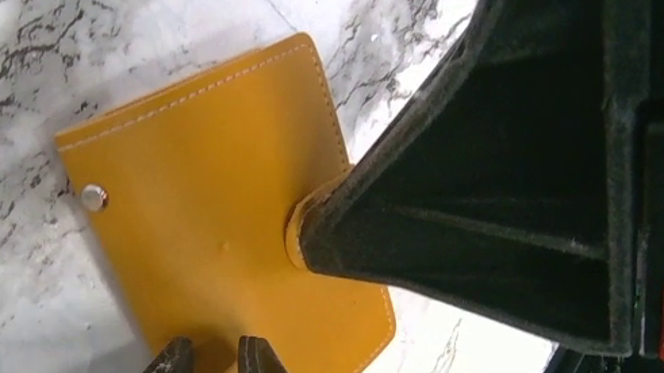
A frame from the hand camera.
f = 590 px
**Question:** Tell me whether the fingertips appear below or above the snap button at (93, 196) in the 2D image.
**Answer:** below

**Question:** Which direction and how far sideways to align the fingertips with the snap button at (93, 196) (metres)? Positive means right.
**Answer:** -0.030

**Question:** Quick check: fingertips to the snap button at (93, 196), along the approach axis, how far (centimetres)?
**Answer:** 2.4

